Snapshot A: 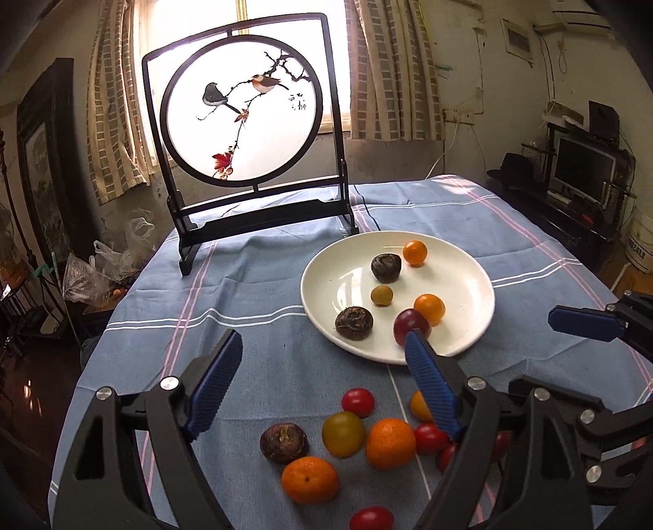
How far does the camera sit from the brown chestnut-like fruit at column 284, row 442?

0.171 m

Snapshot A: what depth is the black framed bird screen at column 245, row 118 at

0.375 m

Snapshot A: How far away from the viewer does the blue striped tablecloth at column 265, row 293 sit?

0.368 m

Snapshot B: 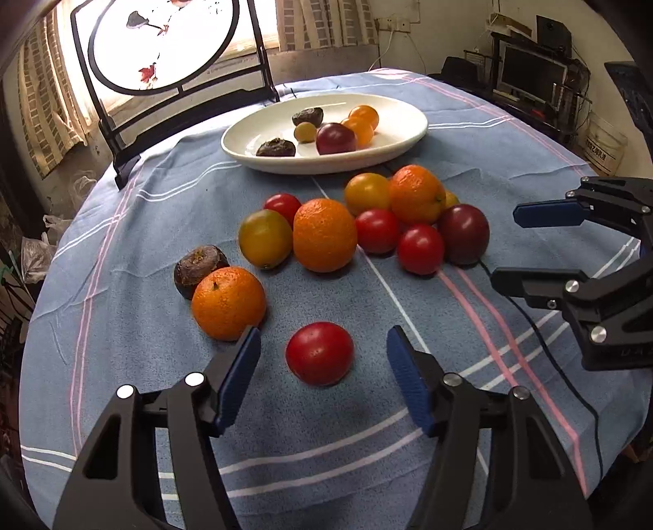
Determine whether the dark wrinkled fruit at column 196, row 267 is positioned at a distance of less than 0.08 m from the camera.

No

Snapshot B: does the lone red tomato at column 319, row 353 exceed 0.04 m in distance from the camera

Yes

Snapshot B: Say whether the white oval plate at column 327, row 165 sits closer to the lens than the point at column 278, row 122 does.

Yes

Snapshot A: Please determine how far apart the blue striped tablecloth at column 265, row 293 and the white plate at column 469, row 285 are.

0.299 m

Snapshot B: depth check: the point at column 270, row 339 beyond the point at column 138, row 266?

No

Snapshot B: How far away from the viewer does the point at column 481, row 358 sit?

0.110 m

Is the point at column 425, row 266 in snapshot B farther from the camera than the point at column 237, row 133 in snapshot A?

No

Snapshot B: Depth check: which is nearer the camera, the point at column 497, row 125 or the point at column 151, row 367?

The point at column 151, row 367

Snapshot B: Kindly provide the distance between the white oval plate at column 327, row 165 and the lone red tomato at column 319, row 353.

0.159 m

